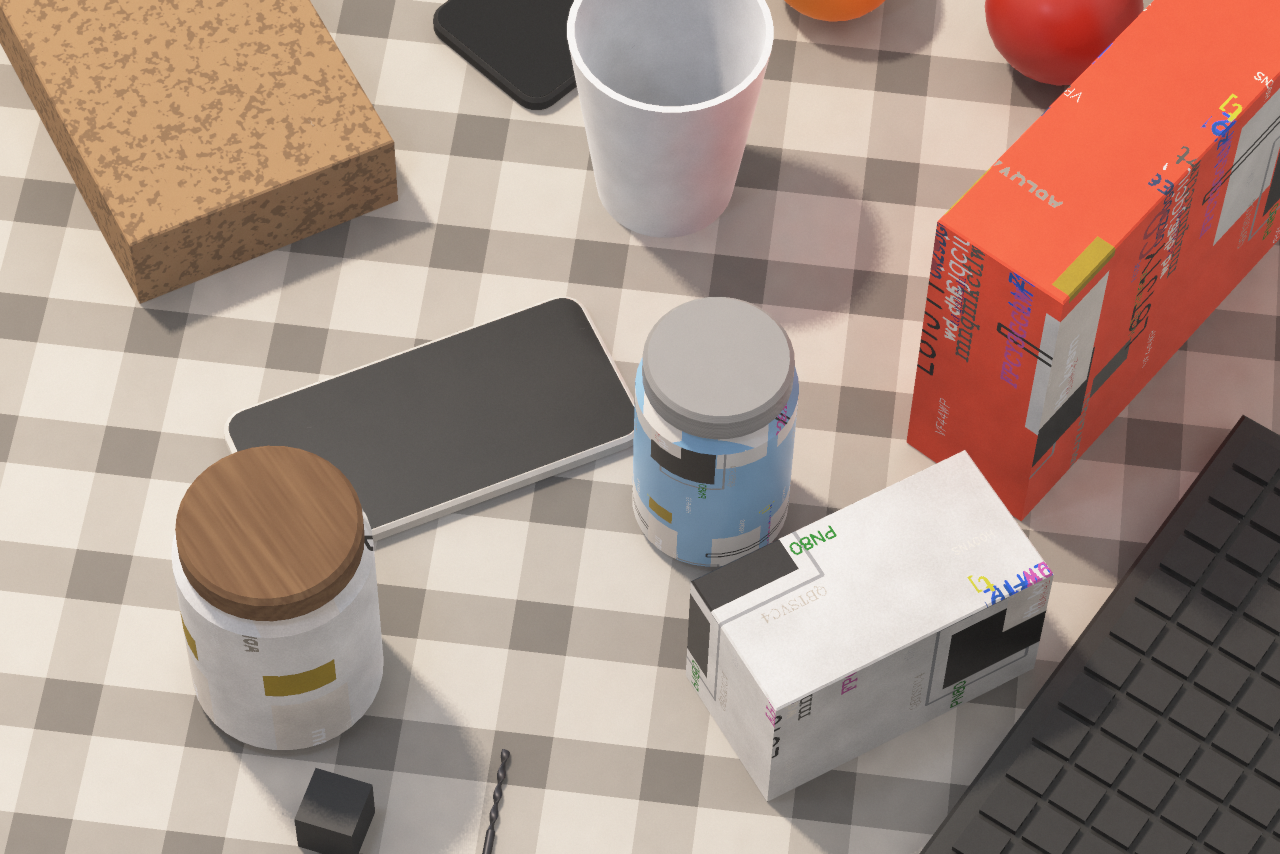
spatial distance the cup at <668, 65> to the surface at <122, 165> (metres):
0.23
spatial distance the jar at <714, 431> to the surface at <906, 523> (metres):
0.08
spatial distance the box at <866, 624> to the surface at <625, 133> (metres):
0.24
spatial distance the surface at <381, 504> to the surface at <106, 213> (metres):
0.17
spatial distance the surface at <442, 127> to the surface at <738, 502> (metres):
0.26
the surface at <122, 165> depth value (metres):
1.54
the surface at <381, 504> z distance from camera (metres):
1.50
camera-to-cup at <668, 65> distance (metres):
1.58
